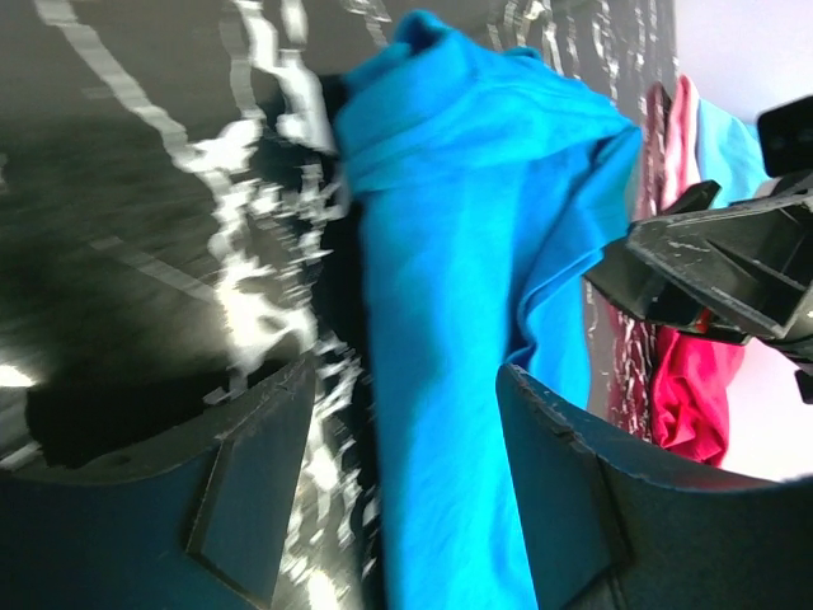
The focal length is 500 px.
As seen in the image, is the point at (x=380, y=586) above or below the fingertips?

below

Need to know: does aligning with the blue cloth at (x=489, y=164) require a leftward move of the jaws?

no

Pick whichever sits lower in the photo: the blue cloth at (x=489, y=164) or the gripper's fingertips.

the gripper's fingertips

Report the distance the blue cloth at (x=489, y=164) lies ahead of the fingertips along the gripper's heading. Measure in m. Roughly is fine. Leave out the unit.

0.07

